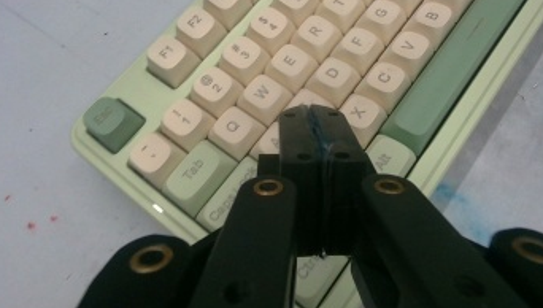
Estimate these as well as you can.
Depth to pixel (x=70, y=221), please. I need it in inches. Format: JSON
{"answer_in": 6.8}
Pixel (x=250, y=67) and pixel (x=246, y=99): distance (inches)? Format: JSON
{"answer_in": 0.6}
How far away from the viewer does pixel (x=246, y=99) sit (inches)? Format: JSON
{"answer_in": 5.6}
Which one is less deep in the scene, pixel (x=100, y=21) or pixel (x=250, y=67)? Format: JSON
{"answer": "pixel (x=250, y=67)"}
